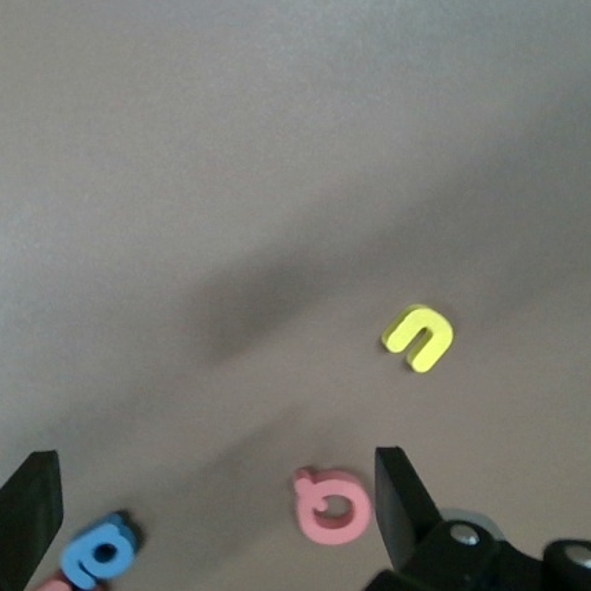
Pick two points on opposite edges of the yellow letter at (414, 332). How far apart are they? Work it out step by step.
Actual size ≈ 2.5 cm
Opposite edges: (396, 318), (443, 355)
Apparent size = sqrt((443 - 396)^2 + (355 - 318)^2) = 60 px
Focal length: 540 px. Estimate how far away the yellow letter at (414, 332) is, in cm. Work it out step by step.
Depth = focal length * actual size / apparent size = 540 * 2.5 / 60 = 22.5 cm
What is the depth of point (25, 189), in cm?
21.2
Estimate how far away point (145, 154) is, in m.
0.21
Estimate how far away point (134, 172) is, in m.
0.21
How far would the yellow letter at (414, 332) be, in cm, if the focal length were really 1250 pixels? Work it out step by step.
Depth = focal length * actual size / apparent size = 1250 * 2.5 / 60 = 52.1 cm
